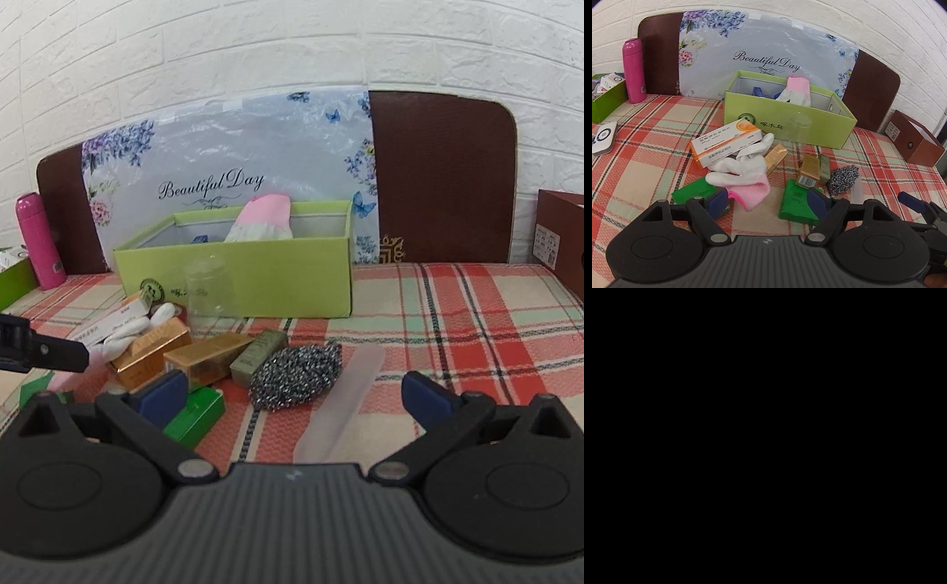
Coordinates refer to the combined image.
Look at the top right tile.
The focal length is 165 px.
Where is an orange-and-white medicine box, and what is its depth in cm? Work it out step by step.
Pixel: (725, 142)
Edge pixels: (693, 156), (755, 126)
Span in the image = sqrt((755 - 693)^2 + (156 - 126)^2) = 69 px
Real span: about 11.4 cm
Depth = focal length * real span / span in the image = 165 * 11.4 / 69 = 27.3 cm
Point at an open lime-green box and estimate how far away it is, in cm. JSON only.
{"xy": [787, 126], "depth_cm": 30.9}
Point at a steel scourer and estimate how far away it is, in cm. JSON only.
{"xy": [843, 179], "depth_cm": 26.7}
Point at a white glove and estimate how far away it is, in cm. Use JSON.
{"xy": [743, 175], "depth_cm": 22.1}
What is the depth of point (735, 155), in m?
0.265
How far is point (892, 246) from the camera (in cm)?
4.3
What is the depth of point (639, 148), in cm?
24.9
